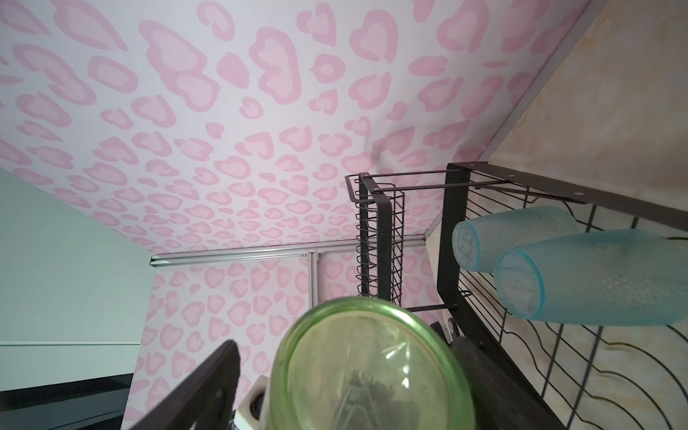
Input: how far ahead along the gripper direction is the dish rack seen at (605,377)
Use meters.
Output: 0.092
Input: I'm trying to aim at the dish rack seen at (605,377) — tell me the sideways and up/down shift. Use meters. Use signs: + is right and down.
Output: 0.285, 0.172
